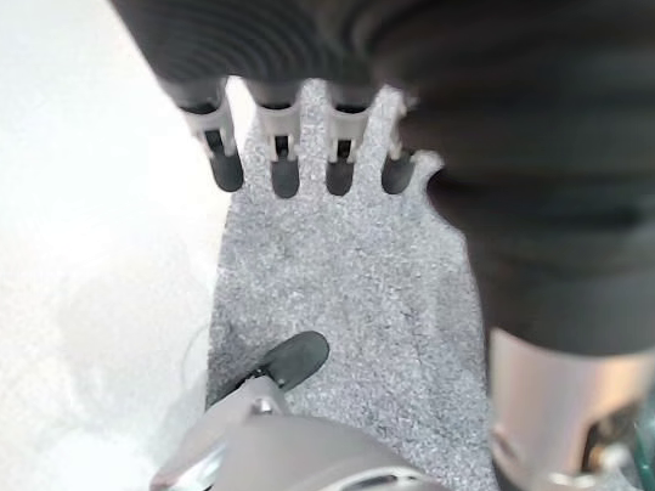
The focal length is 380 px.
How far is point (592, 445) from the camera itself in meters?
0.074

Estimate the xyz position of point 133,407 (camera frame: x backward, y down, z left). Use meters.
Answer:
(-0.587, 0.262, 0.315)

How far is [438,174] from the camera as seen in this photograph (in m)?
0.065

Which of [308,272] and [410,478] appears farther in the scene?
[308,272]

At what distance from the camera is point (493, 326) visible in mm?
62

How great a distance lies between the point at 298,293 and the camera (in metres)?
0.656

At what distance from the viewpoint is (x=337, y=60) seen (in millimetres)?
70

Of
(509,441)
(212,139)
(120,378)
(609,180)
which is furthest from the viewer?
(120,378)

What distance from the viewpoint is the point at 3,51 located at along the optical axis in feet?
2.452

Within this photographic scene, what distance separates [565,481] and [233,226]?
635 mm

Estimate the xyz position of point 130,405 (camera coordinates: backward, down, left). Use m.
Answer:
(-0.588, 0.259, 0.319)

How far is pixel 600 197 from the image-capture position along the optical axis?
4.3cm

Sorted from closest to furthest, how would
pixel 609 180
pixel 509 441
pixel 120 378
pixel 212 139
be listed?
1. pixel 609 180
2. pixel 509 441
3. pixel 212 139
4. pixel 120 378

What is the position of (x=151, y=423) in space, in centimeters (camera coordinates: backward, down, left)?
(-58.3, 28.6, 28.4)

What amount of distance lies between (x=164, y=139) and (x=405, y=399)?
636mm

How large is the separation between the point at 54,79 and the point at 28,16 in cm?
16.2

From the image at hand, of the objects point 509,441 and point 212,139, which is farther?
point 212,139

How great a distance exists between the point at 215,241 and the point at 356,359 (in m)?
0.322

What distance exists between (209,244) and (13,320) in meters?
0.343

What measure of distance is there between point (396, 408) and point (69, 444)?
1.719 feet

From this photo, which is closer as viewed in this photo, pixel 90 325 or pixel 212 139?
pixel 212 139

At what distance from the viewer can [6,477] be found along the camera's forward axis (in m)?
0.545

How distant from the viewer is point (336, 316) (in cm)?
64.9
